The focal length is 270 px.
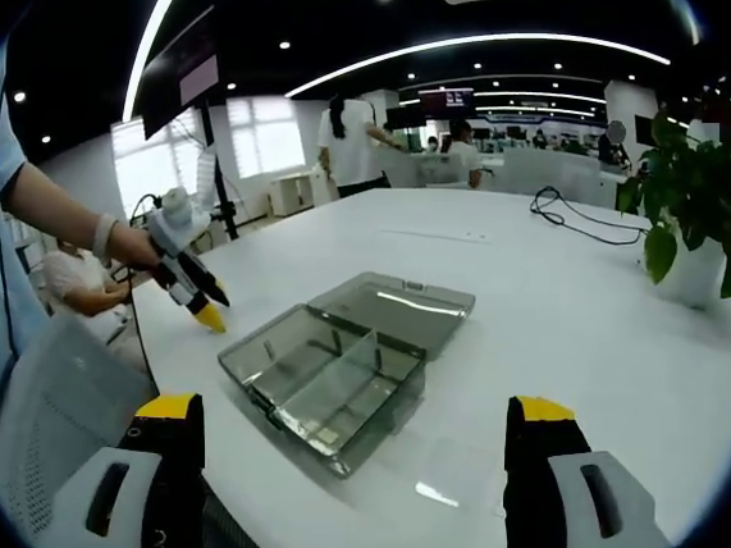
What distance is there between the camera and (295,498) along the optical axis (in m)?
0.137

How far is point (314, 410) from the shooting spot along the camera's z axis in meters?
0.196

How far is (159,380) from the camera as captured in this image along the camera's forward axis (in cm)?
24.8

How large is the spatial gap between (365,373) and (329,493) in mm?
119

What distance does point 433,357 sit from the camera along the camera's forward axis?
0.696 ft

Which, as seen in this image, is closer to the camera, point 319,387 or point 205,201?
point 319,387

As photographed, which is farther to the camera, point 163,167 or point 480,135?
point 480,135

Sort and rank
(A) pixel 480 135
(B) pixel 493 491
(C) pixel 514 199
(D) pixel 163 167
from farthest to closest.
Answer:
(A) pixel 480 135 > (D) pixel 163 167 > (C) pixel 514 199 > (B) pixel 493 491

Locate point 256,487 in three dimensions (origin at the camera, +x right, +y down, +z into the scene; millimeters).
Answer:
(-80, 159, 143)

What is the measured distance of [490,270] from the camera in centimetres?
40.2

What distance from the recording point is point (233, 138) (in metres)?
4.111

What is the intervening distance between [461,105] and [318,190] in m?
2.424

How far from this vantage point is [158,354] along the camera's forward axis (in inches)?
11.78

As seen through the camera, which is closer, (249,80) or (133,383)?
(133,383)

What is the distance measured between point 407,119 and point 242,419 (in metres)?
3.839

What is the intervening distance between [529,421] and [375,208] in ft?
2.906

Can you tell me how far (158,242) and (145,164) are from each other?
4.731 meters

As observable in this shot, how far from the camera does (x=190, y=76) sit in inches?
23.33

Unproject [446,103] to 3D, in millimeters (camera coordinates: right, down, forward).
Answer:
(830, -1729, 2261)

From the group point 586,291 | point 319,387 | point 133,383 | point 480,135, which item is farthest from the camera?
point 480,135

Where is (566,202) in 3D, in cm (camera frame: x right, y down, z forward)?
(71.8, -25.5, 74.6)

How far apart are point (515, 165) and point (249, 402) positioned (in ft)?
3.818

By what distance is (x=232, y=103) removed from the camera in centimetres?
389.2
